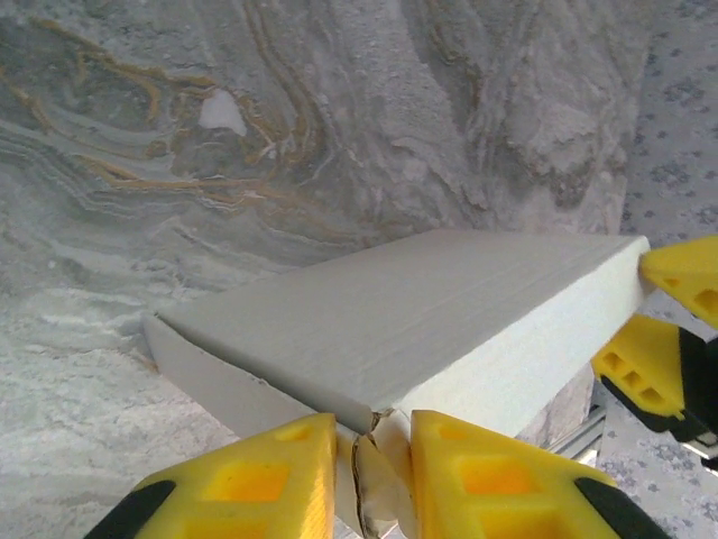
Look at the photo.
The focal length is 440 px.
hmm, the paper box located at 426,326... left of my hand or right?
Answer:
Right.
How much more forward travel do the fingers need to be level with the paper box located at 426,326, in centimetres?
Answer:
4.8 centimetres.
